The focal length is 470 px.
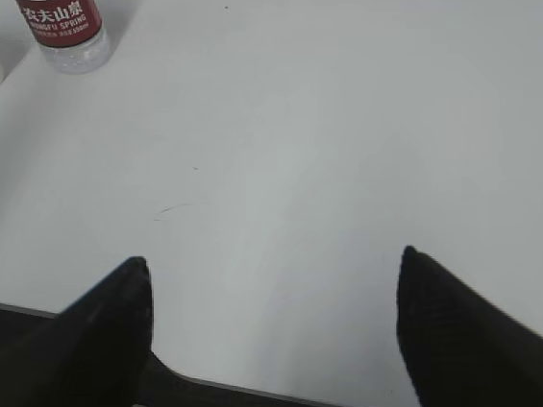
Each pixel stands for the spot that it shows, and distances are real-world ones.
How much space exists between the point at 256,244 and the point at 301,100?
0.523ft

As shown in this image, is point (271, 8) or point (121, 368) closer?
point (121, 368)

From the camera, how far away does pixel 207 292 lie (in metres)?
0.346

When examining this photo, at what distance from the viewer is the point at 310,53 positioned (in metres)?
0.484

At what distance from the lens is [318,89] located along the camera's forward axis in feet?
1.494

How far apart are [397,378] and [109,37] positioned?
16.92 inches

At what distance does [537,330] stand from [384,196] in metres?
0.143

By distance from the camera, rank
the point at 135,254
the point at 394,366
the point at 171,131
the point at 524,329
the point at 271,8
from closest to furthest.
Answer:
the point at 524,329 < the point at 394,366 < the point at 135,254 < the point at 171,131 < the point at 271,8

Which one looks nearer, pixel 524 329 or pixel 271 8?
pixel 524 329

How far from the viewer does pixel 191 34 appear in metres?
0.503

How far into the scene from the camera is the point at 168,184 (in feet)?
1.305

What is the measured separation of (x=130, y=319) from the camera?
0.104 metres

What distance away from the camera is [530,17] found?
509 millimetres

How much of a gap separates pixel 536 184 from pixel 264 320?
252mm

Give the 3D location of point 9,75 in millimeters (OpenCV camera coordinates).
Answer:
(-260, -127, 472)

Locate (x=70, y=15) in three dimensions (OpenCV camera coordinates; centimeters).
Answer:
(-17.7, -16.6, 41.6)

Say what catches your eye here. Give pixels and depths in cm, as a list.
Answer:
- bottle [61, 18]: 41.4 cm

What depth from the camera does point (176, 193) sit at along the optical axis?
15.47 inches
